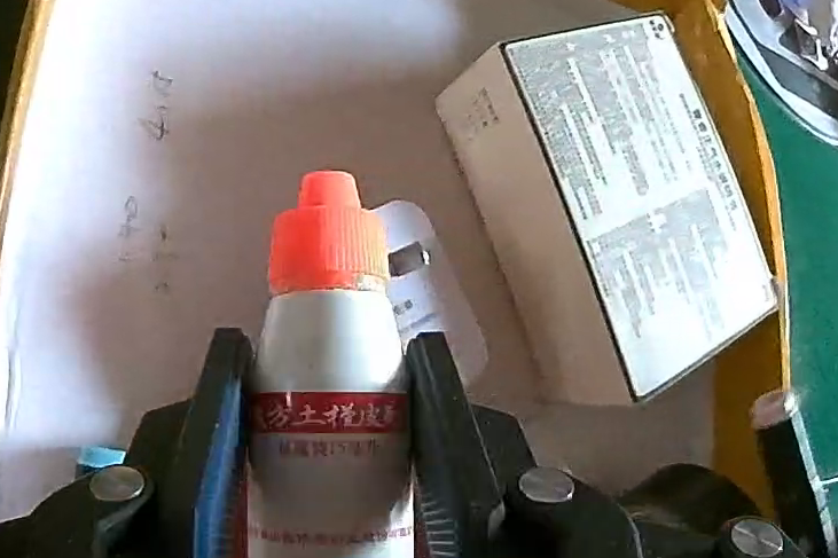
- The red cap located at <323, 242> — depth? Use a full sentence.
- The red cap located at <323, 242> sits 4.5 inches from the camera.
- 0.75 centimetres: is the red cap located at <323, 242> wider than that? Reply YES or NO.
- YES.
